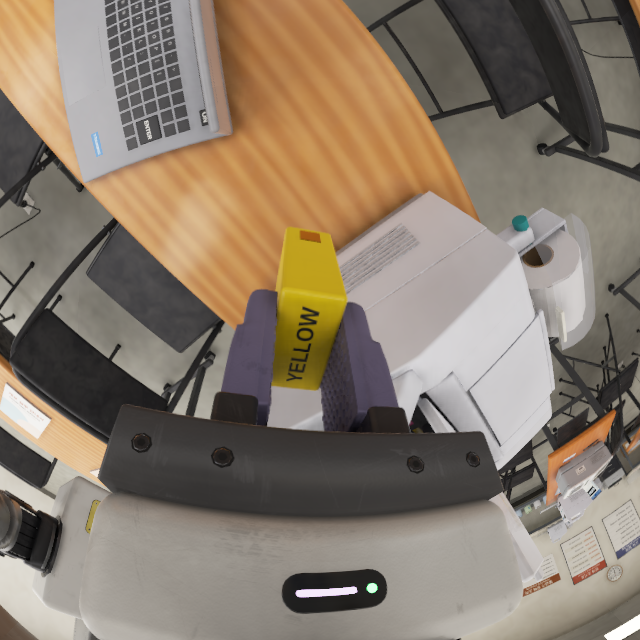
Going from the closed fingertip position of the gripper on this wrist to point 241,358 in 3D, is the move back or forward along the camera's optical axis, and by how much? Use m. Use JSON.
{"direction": "back", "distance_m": 0.045}

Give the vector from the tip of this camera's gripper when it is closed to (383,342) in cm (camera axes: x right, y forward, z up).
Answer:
(6.0, 11.8, -1.4)

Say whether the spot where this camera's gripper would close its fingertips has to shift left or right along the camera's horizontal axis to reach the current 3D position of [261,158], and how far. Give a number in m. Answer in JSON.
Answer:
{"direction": "left", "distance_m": 0.068}

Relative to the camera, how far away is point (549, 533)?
3.077 meters

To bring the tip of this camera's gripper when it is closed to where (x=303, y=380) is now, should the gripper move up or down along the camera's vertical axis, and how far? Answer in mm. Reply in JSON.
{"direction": "down", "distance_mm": 21}

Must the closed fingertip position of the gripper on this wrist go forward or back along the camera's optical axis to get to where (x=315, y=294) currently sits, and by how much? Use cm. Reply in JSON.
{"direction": "back", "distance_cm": 2.6}

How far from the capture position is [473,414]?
0.890 ft

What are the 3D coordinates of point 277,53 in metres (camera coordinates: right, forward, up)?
(-0.052, 0.276, 0.328)

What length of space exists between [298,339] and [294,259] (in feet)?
0.107

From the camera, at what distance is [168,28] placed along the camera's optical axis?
0.223 meters

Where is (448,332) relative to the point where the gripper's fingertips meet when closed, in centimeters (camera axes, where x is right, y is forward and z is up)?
(10.3, 8.1, -0.5)

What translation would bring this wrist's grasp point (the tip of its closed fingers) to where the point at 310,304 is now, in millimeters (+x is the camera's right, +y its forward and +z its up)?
(5, -25, 10)

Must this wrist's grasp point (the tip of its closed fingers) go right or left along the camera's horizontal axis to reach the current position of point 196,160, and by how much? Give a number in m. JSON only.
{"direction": "left", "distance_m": 0.157}

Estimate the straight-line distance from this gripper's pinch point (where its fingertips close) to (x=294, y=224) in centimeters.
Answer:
32.1

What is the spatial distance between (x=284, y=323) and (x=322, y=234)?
0.210 ft

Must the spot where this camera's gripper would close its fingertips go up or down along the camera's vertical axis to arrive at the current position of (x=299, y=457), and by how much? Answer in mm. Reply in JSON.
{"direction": "down", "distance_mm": 24}

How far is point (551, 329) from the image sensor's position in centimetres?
33.3

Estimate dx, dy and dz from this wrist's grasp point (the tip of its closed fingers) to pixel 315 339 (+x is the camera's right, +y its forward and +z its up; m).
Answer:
(0.007, -0.015, -0.003)

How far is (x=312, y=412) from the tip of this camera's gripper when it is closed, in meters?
0.139
